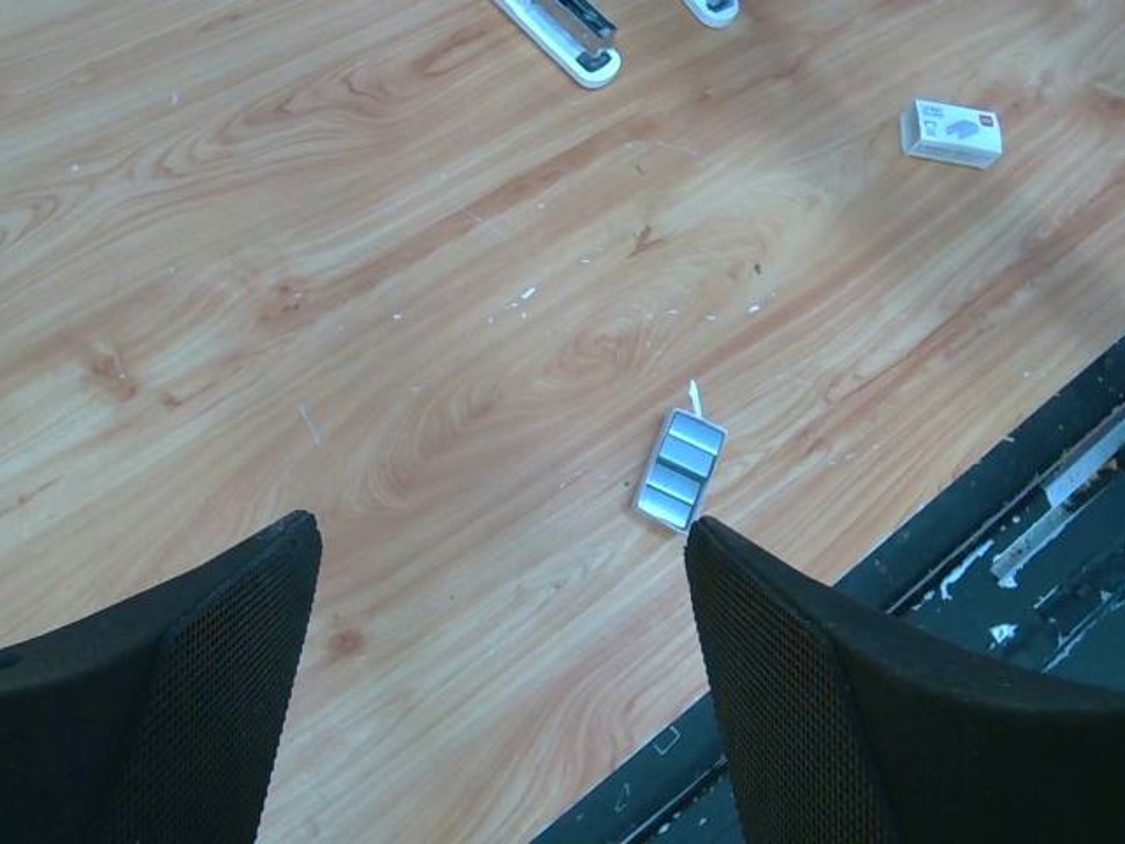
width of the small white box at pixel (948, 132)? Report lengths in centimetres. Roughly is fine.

Close to 3 centimeters.

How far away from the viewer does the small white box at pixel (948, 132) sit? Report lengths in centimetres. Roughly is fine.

About 45 centimeters from the camera.

